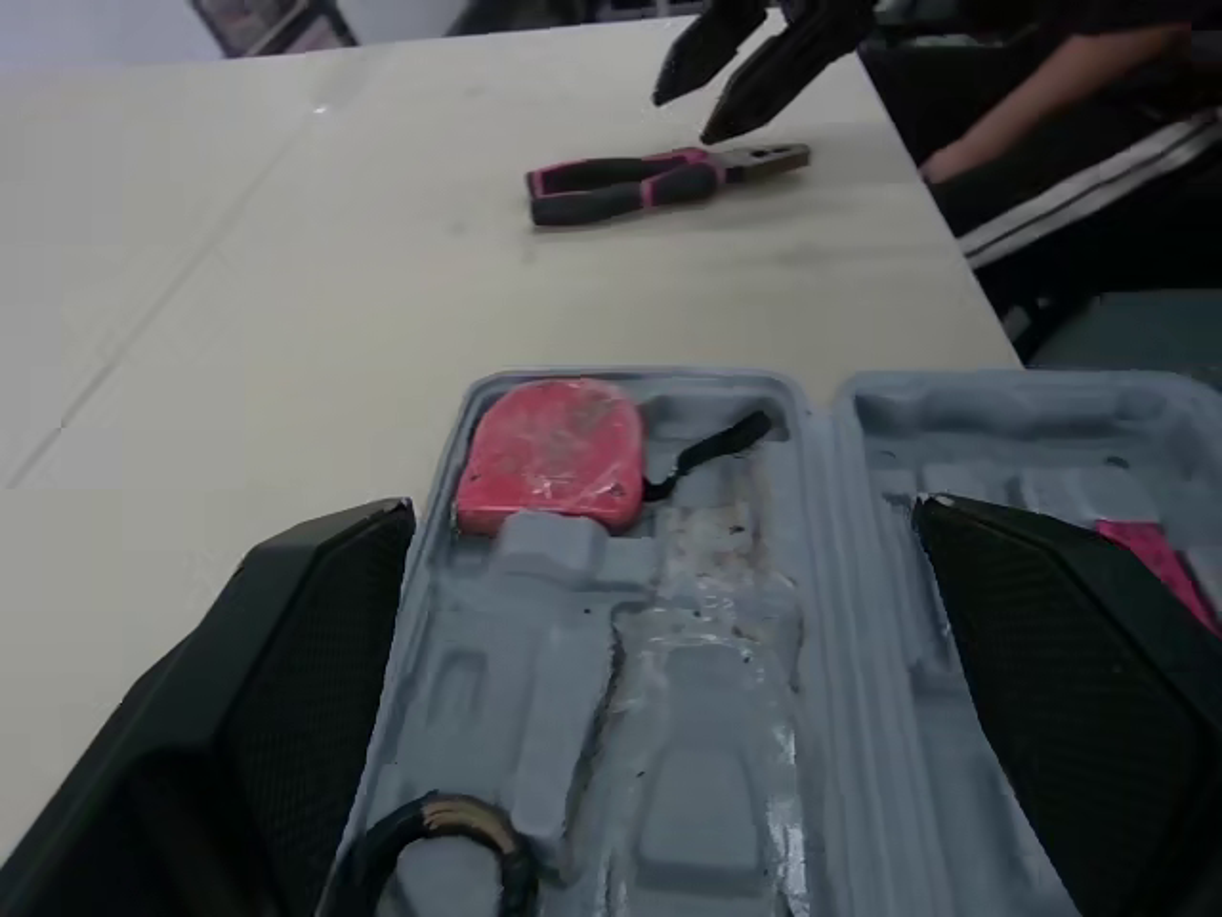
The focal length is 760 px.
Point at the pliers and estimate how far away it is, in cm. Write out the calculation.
Pixel: (579, 191)
Edges: (531, 199), (804, 164)
Span in the image = √((804 − 531)² + (199 − 164)²) = 275 px
Actual span ≈ 14.7 cm
Depth = focal length × actual span / span in the image = 760 × 14.7 / 275 = 40.6 cm
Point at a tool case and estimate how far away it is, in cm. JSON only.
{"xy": [711, 702], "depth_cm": 19.4}
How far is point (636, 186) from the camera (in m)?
0.391
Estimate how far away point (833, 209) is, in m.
0.377
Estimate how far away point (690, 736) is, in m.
0.188
